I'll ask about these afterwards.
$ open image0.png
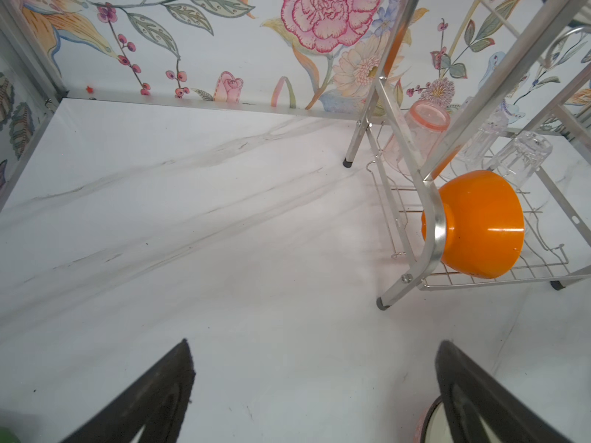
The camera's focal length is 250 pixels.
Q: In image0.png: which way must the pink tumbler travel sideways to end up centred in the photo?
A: left
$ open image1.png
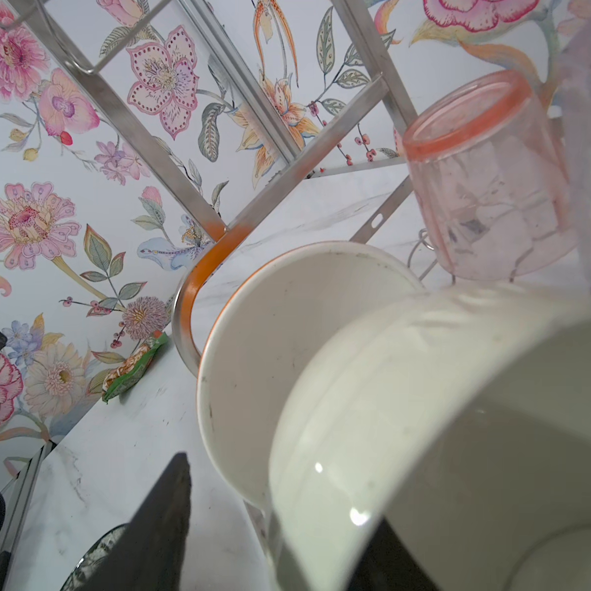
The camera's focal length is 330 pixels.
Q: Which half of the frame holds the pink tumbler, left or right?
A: right
